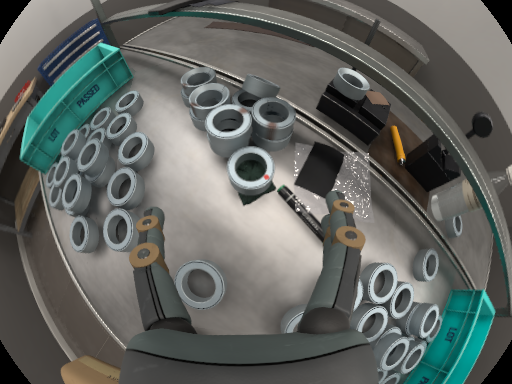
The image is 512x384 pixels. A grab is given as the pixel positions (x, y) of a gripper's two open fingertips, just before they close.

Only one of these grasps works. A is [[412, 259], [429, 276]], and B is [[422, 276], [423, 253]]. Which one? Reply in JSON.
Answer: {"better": "A", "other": "too_narrow"}

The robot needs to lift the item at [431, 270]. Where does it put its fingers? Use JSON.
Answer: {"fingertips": [[420, 286], [424, 244]]}

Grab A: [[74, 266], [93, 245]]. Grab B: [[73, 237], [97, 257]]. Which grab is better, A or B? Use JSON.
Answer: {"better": "B", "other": "finger_hits_object"}

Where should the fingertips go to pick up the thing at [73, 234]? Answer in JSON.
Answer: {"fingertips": [[80, 255], [101, 229]]}

